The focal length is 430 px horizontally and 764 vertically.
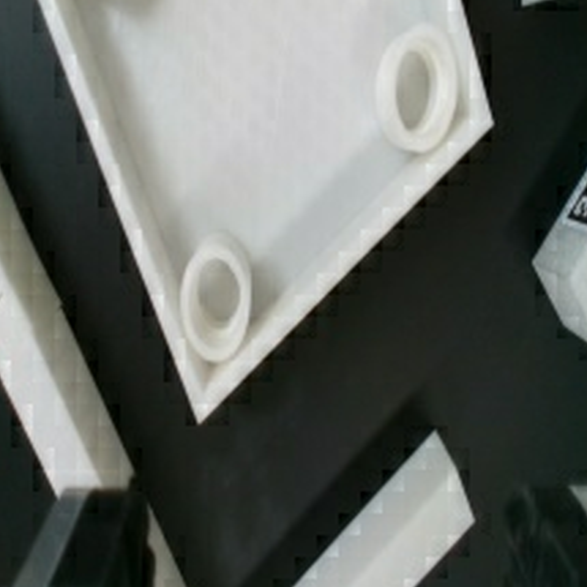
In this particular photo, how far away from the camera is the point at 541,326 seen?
0.249 m

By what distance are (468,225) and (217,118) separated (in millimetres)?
141

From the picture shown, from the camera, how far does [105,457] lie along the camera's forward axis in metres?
0.221

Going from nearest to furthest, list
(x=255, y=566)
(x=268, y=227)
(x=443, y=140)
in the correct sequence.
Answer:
(x=443, y=140)
(x=268, y=227)
(x=255, y=566)

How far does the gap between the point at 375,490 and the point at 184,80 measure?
16.7 centimetres

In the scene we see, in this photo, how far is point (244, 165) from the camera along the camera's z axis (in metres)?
0.227

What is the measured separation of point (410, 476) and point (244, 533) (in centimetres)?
9.8

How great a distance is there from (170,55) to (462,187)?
16.0 centimetres

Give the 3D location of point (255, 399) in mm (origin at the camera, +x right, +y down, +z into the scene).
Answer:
(-22, 34, 244)

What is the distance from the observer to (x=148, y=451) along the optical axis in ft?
0.802

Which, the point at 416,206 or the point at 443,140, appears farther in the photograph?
the point at 416,206

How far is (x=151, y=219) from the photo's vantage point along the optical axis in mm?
223

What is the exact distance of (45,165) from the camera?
0.734ft

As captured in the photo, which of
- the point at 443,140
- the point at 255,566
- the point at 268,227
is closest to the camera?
the point at 443,140

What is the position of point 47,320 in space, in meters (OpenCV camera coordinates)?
(-0.124, 0.008, 0.221)

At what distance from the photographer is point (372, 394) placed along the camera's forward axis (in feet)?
0.813

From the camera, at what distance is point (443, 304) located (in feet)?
0.800

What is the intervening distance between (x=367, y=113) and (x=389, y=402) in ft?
0.306

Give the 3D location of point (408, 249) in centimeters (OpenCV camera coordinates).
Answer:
(6.4, -1.4, 23.9)

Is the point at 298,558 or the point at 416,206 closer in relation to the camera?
the point at 416,206

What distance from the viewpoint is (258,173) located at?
22.8 centimetres
